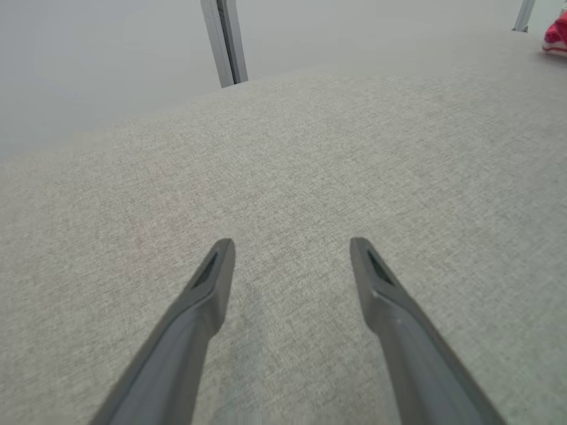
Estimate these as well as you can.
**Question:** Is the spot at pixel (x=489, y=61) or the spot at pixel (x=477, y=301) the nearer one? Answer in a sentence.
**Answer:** That would be the spot at pixel (x=477, y=301).

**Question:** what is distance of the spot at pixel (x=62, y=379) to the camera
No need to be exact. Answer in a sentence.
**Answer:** I'd estimate 106 mm.

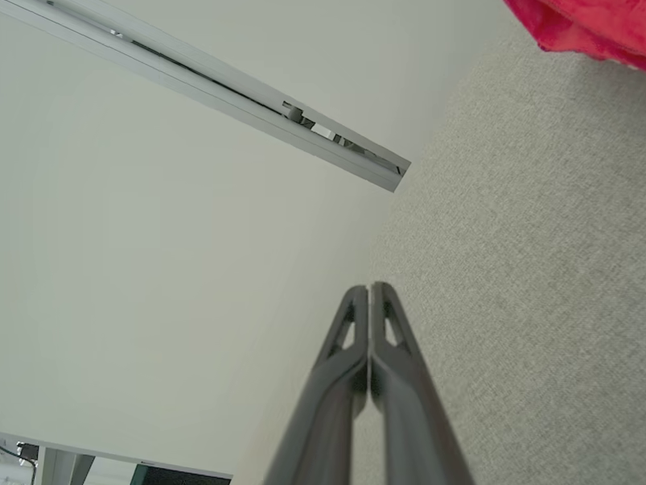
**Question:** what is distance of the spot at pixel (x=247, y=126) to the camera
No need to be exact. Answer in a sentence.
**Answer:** I'd estimate 590 mm.

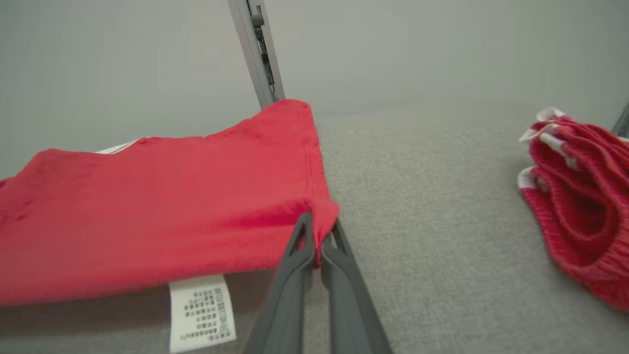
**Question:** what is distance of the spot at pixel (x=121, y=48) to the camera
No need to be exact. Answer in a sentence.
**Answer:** I'd estimate 510 mm.

